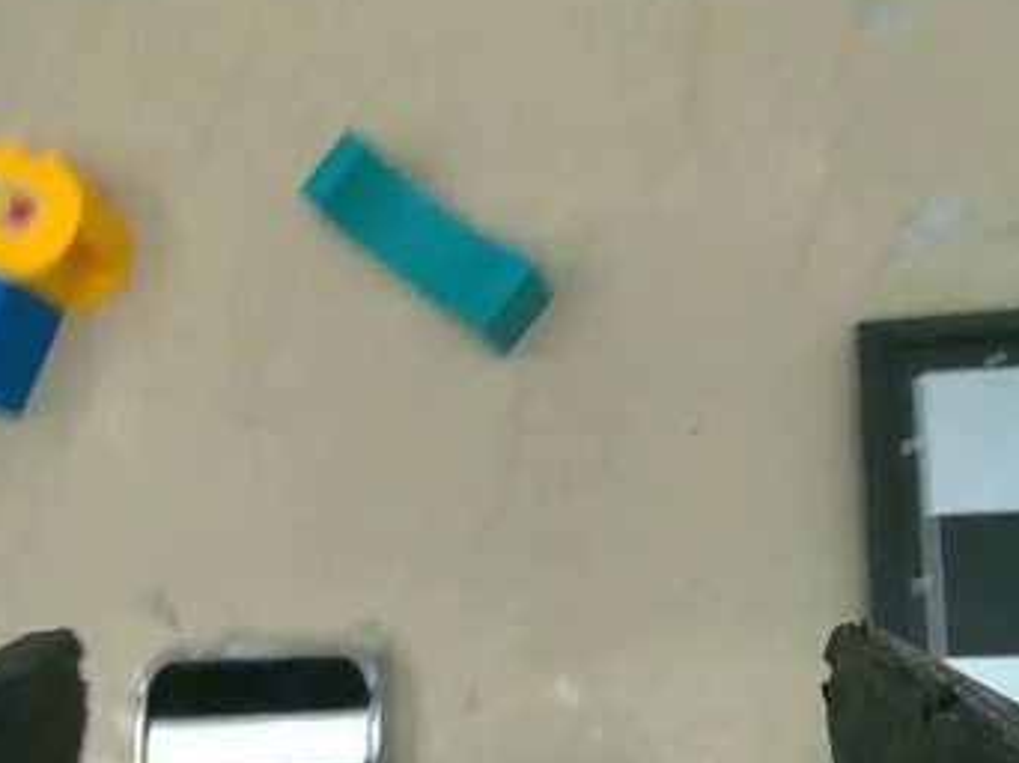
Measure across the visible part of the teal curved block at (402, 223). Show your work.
True size ≈ 7.9 cm
Endpoints: (322, 164), (533, 320)
Size in the image = √((533 − 322)² + (320 − 164)²) = 262 px
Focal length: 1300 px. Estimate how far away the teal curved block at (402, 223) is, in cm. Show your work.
Distance from the camera = focal length × true size ÷ size in the image = 1300 × 7.9 ÷ 262 = 39.2 cm
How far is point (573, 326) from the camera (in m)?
0.375
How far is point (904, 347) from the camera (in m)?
0.329
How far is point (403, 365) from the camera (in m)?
0.387
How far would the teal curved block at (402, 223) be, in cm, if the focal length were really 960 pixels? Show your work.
Distance from the camera = focal length × true size ÷ size in the image = 960 × 7.9 ÷ 262 = 28.9 cm
